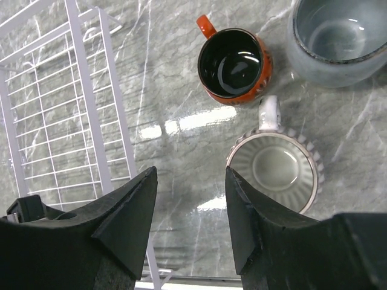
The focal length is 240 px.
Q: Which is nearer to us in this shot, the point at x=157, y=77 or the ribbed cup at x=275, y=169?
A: the ribbed cup at x=275, y=169
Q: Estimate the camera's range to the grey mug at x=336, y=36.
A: 25.8 cm
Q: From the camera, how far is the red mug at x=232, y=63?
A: 29.3 cm
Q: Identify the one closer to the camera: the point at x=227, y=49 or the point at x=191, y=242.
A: the point at x=227, y=49
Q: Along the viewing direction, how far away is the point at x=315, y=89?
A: 27.1 cm
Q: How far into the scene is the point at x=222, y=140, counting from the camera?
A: 31.9 cm
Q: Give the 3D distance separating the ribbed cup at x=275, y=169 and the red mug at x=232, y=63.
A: 14.1 cm
